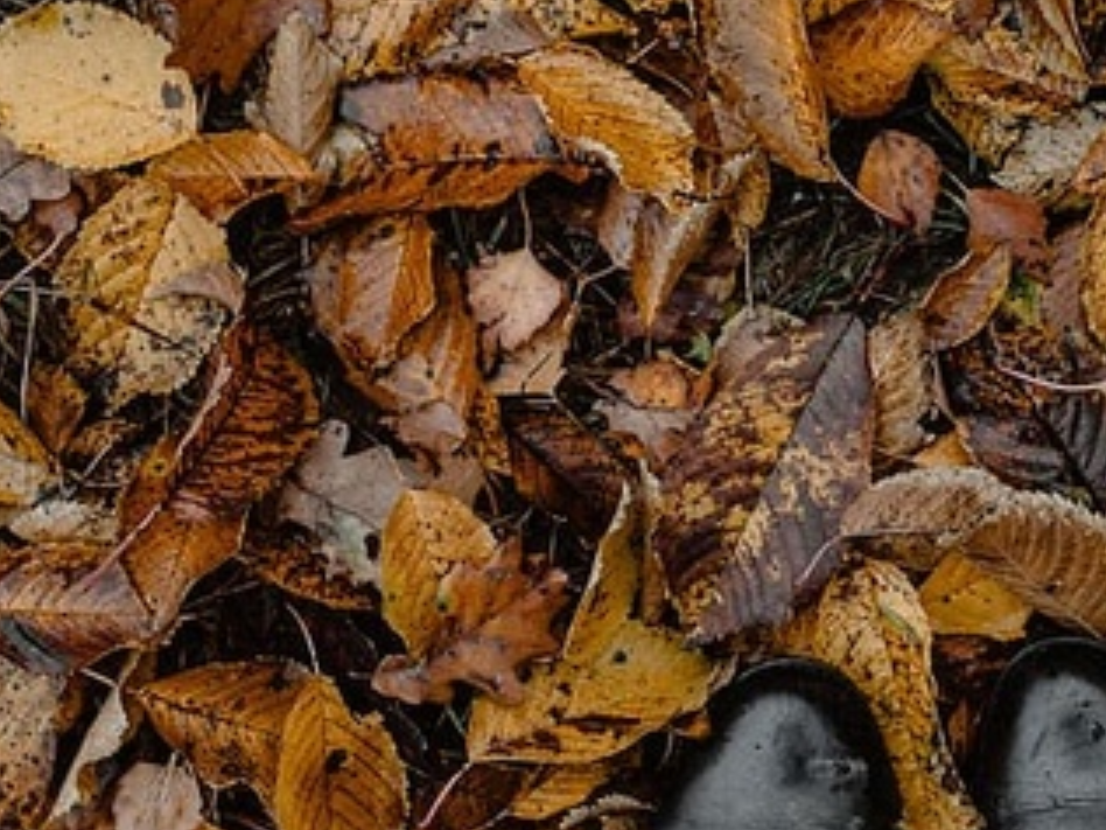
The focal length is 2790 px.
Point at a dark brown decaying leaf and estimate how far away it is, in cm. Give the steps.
Position in the image: (764, 474)
Opposite edges: (701, 642), (834, 316)
Span in pixels = sqrt((834 - 701)^2 + (642 - 316)^2) = 352 px
Actual span: about 12.4 cm
Distance from the camera = focal length * actual span / span in pixels = 2790 * 12.4 / 352 = 98.3 cm
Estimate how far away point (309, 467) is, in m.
0.987
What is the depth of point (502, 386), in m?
0.992
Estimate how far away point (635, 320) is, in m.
0.992
